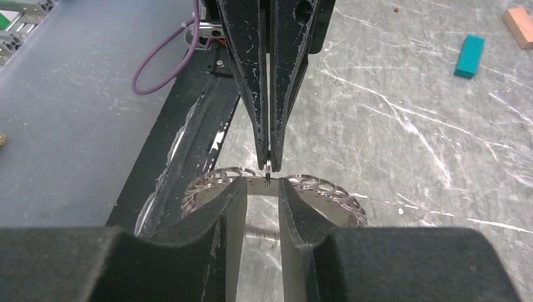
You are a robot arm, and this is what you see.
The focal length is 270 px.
1. What forward advance puts the fingertips level with the teal block seen at 467,65 in inches? Round it.
11in.
2. What lateral correction lines the TCP up with the teal block seen at 467,65 in inches? Round it.
Right: 12in.
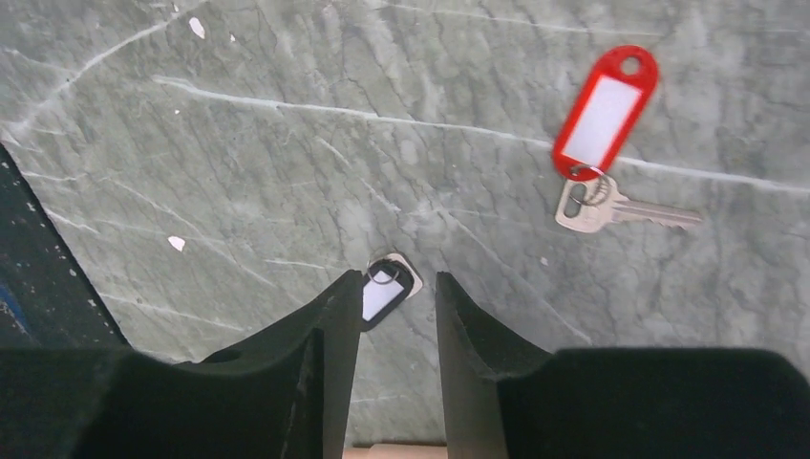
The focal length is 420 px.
3. What forward advance puts the fingertips level with the red-tagged key seen at 617,91 in inches? Round it.
2in.
4. What lateral correction lines the TCP up with the red-tagged key seen at 617,91 in inches? Round it.
Right: 3in.
